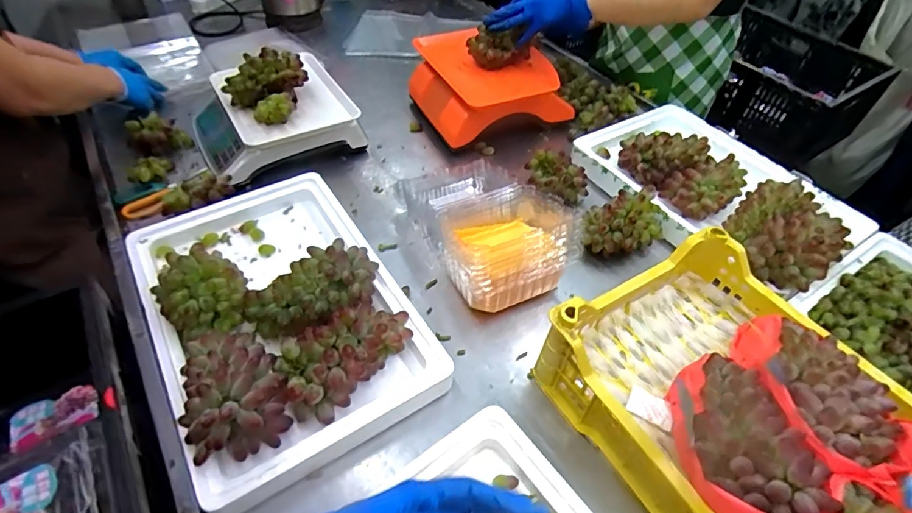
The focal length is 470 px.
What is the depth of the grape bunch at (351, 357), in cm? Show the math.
Opposite edges: (295, 420), (405, 311)
Actual size ≈ 18.2 cm
Size in pixels = √((405 - 295)² + (420 - 311)²) = 155 px
Distance from the camera = focal length × actual size / size in pixels = 470 × 18.2 / 155 = 55.2 cm
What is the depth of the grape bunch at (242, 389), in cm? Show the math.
Opposite edges: (237, 330), (237, 461)
Actual size ≈ 14.1 cm
Size in pixels = 461 - 330 = 131 px
Distance from the camera = focal length × actual size / size in pixels = 470 × 14.1 / 131 = 50.6 cm
